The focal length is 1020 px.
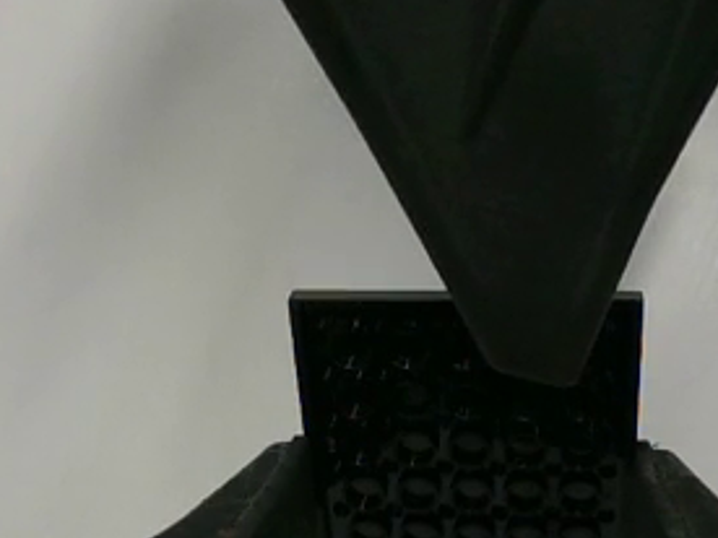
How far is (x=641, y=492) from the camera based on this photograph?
0.415ft

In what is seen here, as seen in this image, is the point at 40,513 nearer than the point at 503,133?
No

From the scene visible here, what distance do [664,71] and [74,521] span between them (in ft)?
0.895

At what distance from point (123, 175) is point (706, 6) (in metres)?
0.249

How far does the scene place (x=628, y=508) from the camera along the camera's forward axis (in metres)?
0.142

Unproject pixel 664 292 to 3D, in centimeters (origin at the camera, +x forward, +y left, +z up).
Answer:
(29.3, -9.0, -0.7)

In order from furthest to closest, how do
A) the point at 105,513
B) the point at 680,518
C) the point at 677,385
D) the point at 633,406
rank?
the point at 105,513, the point at 677,385, the point at 633,406, the point at 680,518

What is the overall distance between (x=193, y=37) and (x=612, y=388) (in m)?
0.223

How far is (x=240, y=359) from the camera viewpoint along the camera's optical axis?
12.60 inches

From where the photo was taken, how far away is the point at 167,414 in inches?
12.78

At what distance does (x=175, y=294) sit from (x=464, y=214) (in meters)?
0.220

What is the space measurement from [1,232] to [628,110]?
0.873 ft

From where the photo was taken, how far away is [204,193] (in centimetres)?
32.4

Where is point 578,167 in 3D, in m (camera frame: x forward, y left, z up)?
(0.113, -0.025, 0.011)

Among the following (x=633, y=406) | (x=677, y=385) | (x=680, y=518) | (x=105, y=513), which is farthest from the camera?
(x=105, y=513)

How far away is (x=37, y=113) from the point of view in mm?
335

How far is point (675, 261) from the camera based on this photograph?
0.293 meters

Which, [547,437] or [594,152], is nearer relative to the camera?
[594,152]

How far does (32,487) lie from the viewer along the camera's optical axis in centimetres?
33.4

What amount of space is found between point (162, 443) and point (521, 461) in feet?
0.662

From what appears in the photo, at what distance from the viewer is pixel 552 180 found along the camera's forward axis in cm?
11.4

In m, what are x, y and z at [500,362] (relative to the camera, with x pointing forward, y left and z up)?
(0.125, -0.018, -0.012)
